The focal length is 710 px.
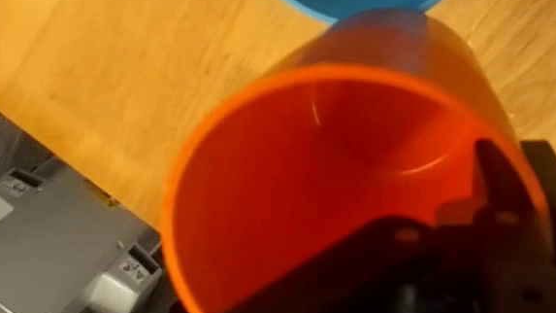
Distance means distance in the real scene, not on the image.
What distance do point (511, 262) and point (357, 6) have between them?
12.6 centimetres

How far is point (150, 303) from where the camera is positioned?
167.2 cm

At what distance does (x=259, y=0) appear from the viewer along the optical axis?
1.051 feet

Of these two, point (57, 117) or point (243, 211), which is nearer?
point (243, 211)

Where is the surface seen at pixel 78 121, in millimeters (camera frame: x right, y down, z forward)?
(-112, -20, 425)

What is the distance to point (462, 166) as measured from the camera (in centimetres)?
20.0

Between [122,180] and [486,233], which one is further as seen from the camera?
[122,180]

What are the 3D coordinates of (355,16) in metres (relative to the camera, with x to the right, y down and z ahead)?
(0.022, -0.039, 0.195)

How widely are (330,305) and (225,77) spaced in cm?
26.1

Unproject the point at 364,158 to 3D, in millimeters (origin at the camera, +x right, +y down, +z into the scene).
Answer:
(26, 1, 216)

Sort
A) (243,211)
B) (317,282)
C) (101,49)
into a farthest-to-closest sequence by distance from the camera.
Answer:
(101,49) → (243,211) → (317,282)

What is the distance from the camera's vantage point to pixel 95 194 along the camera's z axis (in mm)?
1585

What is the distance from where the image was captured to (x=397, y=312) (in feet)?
0.391

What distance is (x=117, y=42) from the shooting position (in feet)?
1.233

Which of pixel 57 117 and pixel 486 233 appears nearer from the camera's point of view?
pixel 486 233

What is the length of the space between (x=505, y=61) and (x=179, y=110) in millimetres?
177

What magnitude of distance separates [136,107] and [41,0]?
0.072m

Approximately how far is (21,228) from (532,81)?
4.434 feet

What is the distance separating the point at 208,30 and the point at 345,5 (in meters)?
0.142

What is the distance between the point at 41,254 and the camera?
4.758ft

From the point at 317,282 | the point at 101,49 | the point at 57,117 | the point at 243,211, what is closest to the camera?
the point at 317,282

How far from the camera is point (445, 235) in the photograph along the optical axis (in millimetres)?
126

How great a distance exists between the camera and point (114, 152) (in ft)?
1.393
